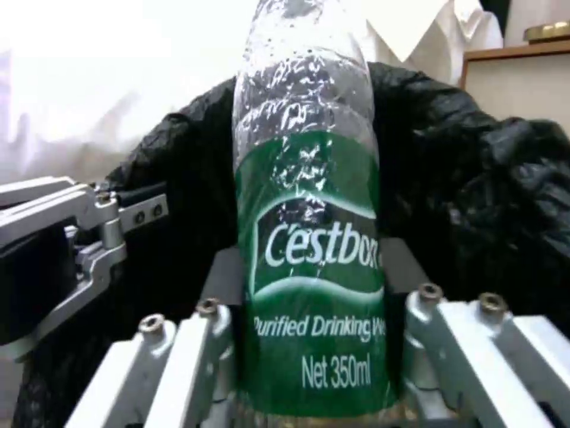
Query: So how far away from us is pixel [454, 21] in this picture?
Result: Approximately 78.2cm
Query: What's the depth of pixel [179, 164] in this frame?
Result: Approximately 19.5cm
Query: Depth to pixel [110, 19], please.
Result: Approximately 42.5cm
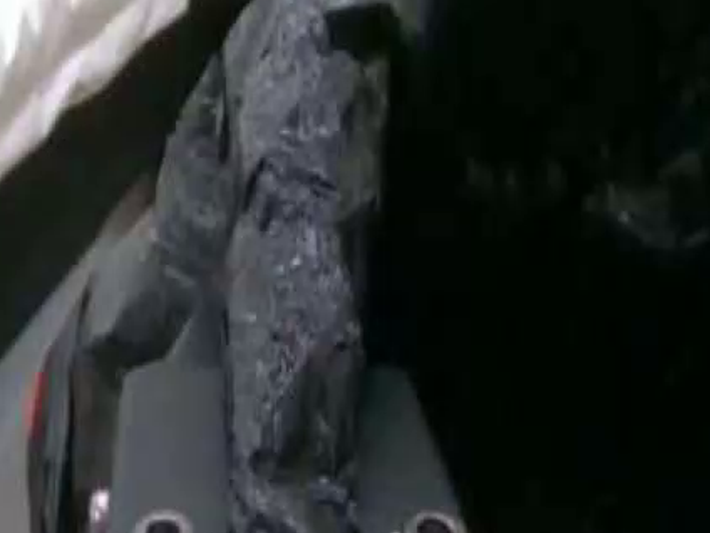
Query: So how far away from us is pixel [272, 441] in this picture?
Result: Approximately 9.7cm
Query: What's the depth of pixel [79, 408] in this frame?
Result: Approximately 15.1cm
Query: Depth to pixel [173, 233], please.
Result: Approximately 14.2cm
